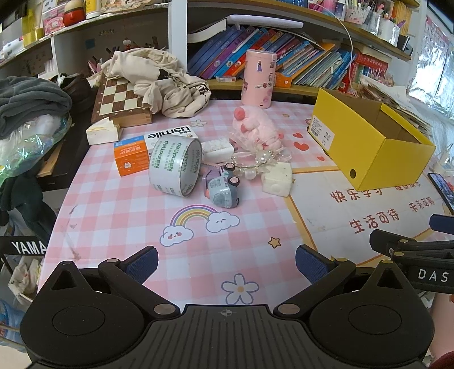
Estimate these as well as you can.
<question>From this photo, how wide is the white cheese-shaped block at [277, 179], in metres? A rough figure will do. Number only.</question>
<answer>0.05</answer>
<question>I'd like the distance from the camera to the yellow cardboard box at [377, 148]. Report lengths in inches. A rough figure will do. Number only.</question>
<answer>11</answer>
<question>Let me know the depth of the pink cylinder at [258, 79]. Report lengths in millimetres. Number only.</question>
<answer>488</answer>
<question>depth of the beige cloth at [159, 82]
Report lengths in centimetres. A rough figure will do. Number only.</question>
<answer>41</answer>
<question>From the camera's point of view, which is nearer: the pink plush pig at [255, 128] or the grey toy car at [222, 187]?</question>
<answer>grey toy car</answer>
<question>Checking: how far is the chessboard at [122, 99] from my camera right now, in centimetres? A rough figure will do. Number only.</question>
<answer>42</answer>
